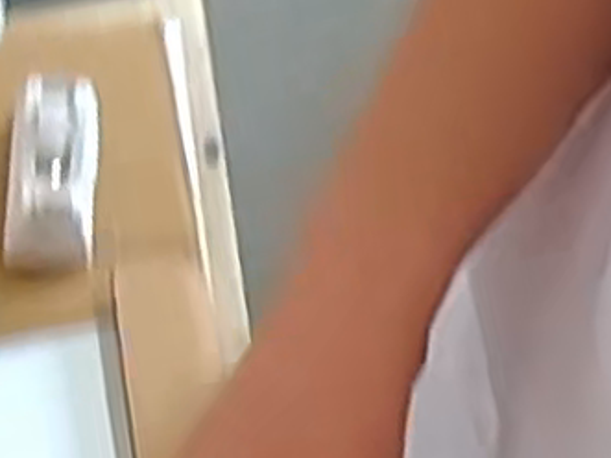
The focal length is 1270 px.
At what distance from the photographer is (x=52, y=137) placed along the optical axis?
2.579ft

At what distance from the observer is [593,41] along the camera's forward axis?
1.277 ft

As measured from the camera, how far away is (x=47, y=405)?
0.748 meters

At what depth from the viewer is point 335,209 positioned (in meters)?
0.401

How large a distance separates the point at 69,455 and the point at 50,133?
200 mm

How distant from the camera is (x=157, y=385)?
77.2 centimetres

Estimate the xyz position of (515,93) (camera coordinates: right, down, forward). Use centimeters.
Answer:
(6.1, -4.0, 39.3)

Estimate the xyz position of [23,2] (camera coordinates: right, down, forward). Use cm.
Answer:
(-20.1, -16.2, 89.2)

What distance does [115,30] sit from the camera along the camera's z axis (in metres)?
0.899

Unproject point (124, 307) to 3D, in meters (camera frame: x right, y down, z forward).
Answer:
(-0.114, 0.050, 0.797)

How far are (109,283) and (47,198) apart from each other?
0.234 ft

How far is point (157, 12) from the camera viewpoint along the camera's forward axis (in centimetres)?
91.7

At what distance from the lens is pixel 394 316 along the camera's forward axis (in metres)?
0.401

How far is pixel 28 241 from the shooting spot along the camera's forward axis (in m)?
0.774
